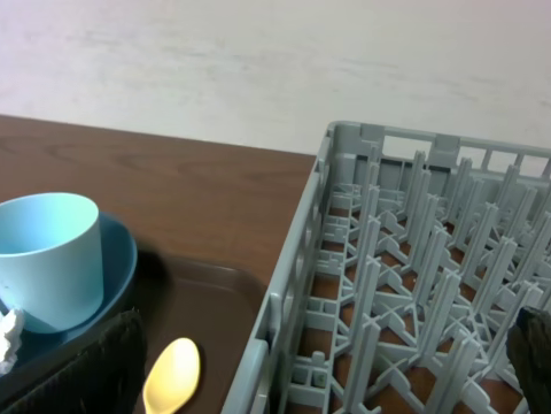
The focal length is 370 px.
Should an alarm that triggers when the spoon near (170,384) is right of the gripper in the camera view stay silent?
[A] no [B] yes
B
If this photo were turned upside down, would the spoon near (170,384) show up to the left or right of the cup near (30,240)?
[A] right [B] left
B
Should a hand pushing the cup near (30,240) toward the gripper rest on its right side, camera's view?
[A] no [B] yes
A
